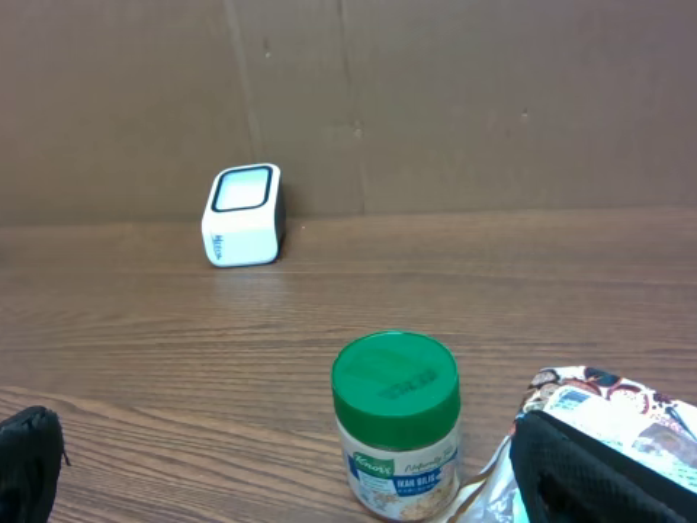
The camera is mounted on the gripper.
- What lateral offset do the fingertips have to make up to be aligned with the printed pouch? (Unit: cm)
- Right 18.6 centimeters
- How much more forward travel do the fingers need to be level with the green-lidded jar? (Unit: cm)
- 9.8 centimeters
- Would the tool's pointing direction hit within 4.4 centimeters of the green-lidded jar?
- No
